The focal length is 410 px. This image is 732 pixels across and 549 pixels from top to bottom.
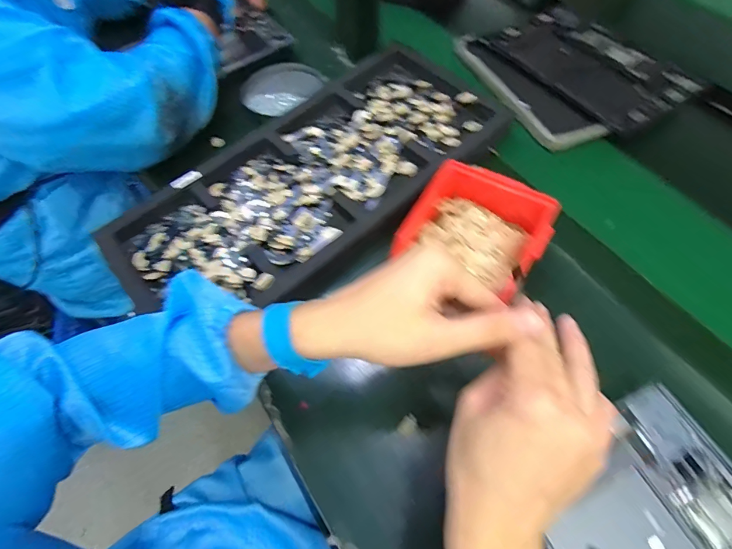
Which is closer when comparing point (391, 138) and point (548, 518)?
point (548, 518)

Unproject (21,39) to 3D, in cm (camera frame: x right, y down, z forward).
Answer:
(-33.4, -22.8, 39.9)

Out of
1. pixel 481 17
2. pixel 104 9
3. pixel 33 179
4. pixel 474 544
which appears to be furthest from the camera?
pixel 481 17

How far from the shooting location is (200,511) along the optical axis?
46.5cm

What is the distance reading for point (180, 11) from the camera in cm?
52.8

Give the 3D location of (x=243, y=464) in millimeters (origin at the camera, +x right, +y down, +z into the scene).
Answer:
(-154, 239, 517)

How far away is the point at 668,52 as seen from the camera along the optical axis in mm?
1037

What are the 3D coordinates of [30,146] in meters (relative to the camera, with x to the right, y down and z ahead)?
(-0.367, -0.141, 0.450)

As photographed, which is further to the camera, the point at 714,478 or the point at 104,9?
the point at 104,9

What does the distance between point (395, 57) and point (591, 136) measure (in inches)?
11.10

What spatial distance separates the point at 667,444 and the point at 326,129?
0.495 metres

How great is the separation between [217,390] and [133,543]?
0.308 meters

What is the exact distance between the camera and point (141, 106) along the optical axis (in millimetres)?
464

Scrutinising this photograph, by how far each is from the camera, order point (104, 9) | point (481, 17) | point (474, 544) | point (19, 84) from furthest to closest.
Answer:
1. point (481, 17)
2. point (104, 9)
3. point (19, 84)
4. point (474, 544)

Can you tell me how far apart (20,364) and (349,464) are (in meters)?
0.277

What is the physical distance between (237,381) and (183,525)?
0.975 ft

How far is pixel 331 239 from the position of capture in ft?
1.481

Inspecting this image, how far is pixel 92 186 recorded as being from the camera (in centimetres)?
58.1

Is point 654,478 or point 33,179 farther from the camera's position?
point 33,179

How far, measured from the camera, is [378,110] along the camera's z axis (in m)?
0.547

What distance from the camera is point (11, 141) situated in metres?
0.436

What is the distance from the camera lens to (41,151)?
462 millimetres

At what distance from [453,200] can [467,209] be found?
0.068 ft
